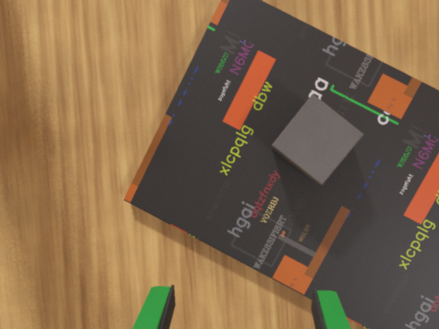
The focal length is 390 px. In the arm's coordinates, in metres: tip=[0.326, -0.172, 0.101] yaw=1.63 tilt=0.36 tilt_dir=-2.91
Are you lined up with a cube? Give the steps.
Cube: pixel (317, 140)
Going straight down, the gripper lands at: (257, 231)
Error right in the image ≈ 0.031 m
Error up in the image ≈ 0.055 m
Image right, in the arm's axes = (cos(yaw), sin(yaw)) = (cos(1.63), sin(1.63)) = (-0.059, 0.998)
Image up, in the arm's axes = (-sin(yaw), cos(yaw)) = (-0.998, -0.059)
Move = error right × image right + error up × image up = 0.031 × (-0.059, 0.998) + 0.055 × (-0.998, -0.059) = (-0.057, 0.028) m
Target = tip + move = (0.326, -0.172) + (-0.057, 0.028) = (0.269, -0.144) m
Distance to move = √((-0.057)² + 0.028²) = 0.064 m
Lined up (within 0.02 m)? 0.064 ≥ 0.02, so no
